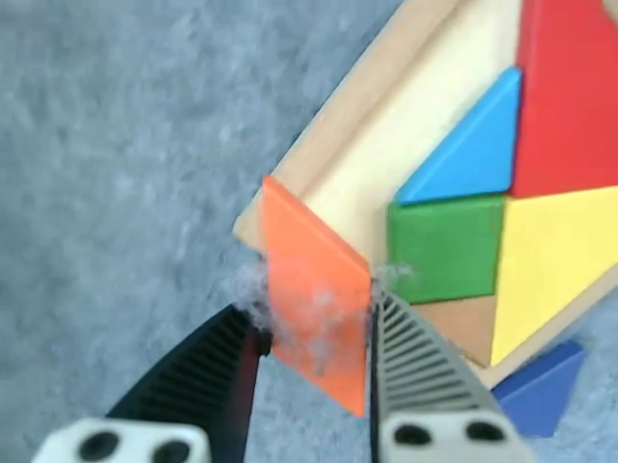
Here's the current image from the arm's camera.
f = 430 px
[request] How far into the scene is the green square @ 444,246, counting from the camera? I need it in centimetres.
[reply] Looks like 13.9 centimetres.
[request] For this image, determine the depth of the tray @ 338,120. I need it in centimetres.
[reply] It's roughly 12.2 centimetres from the lens.
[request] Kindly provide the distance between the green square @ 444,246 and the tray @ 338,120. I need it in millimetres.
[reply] They're about 53 millimetres apart.
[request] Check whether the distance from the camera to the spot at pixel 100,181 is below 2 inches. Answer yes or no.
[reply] No
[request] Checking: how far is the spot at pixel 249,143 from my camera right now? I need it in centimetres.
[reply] 13.2 centimetres, roughly.
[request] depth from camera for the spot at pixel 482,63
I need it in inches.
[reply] Estimated at 4.9 inches.
